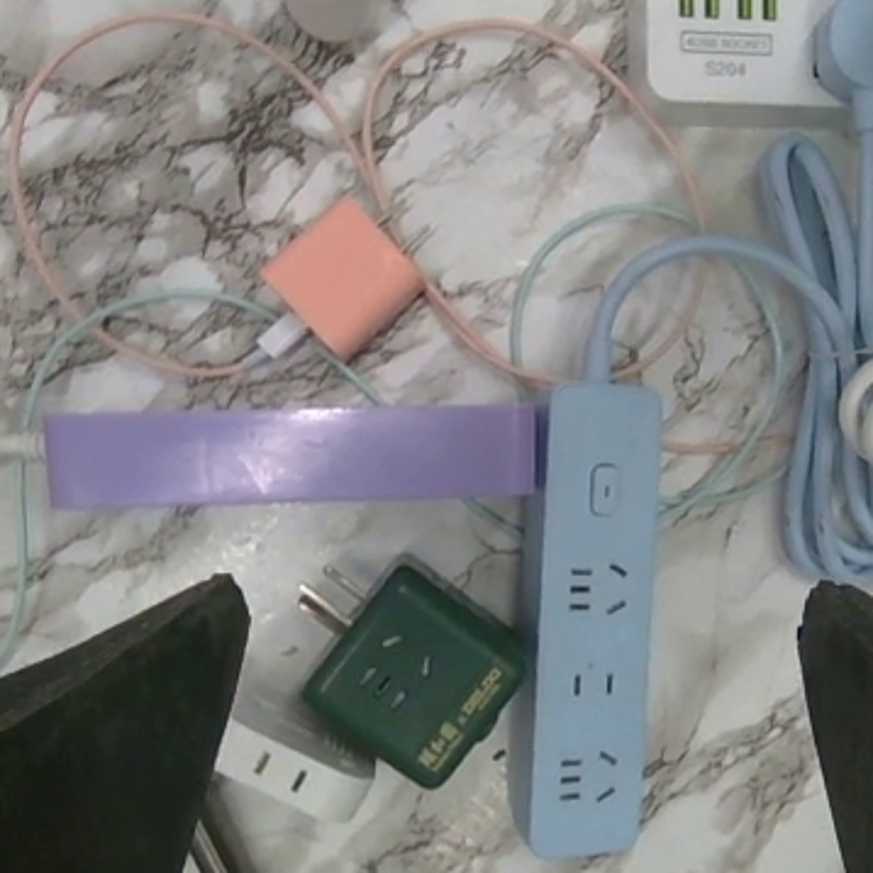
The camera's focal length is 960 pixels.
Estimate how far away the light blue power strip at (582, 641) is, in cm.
35.0
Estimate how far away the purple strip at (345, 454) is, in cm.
30.7
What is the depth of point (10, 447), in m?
0.318
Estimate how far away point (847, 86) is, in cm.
34.0
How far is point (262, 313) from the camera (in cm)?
35.0
